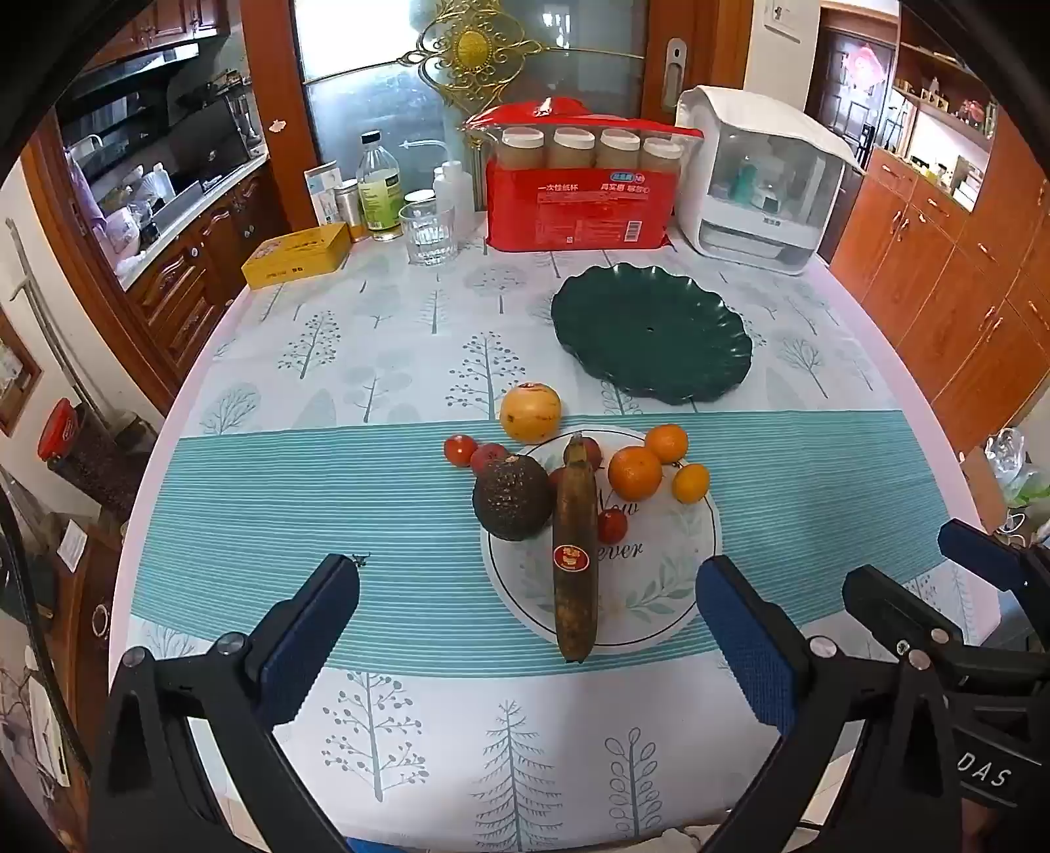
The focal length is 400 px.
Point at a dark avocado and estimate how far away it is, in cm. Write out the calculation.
Pixel: (512, 493)
Opposite edges: (499, 460), (525, 538)
Apparent size = sqrt((525 - 499)**2 + (538 - 460)**2) = 82 px
Real size ~ 5.9 cm
Distance = focal length * real size / apparent size = 400 * 5.9 / 82 = 28.8 cm
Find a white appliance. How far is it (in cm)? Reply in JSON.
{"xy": [760, 182], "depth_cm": 45.6}
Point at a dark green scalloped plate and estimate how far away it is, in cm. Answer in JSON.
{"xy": [665, 338], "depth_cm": 44.5}
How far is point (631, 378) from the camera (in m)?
0.398
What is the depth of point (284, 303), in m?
0.519
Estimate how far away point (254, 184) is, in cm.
136.5
